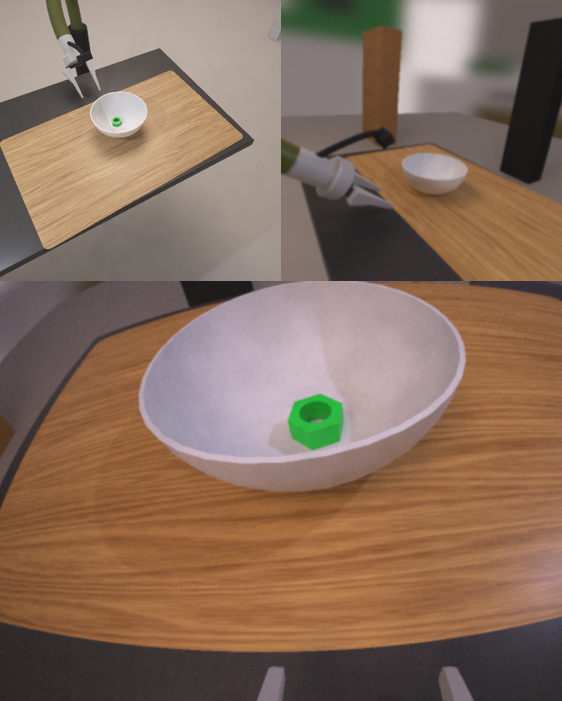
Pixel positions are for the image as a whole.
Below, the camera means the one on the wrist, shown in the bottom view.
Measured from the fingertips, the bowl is 9.0in away.
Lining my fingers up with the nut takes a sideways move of 1.0in to the left.
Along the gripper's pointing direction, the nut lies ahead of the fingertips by 5.6in.
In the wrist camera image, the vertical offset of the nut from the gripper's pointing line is 3.1in up.
